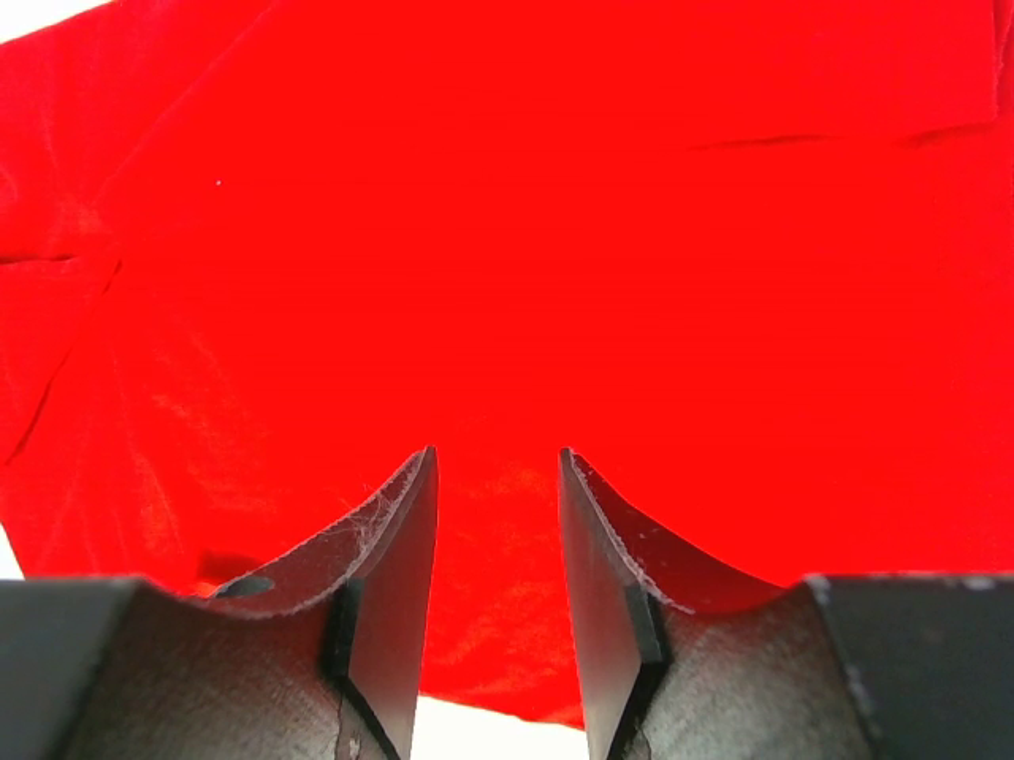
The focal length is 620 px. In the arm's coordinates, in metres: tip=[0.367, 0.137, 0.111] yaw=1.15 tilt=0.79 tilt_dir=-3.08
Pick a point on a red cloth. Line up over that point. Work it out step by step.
Red cloth: pixel (682, 241)
Spot straight below the gripper: (609, 392)
Offset right in the image ≈ 0.025 m
Offset up in the image ≈ 0.056 m
Image right, in the arm's axes = (cos(yaw), sin(yaw)) = (cos(1.15), sin(1.15)) = (0.408, 0.913)
Image up, in the arm's axes = (-sin(yaw), cos(yaw)) = (-0.913, 0.408)
Move = offset right × image right + offset up × image up = 0.025 × (0.408, 0.913) + 0.056 × (-0.913, 0.408) = (-0.041, 0.046) m
Goal = tip + move = (0.367, 0.137) + (-0.041, 0.046) = (0.326, 0.183) m
Distance to move = √((-0.041)² + 0.046²) = 0.062 m
Lined up before the move (within 0.02 m)? 0.062 ≥ 0.02, so no
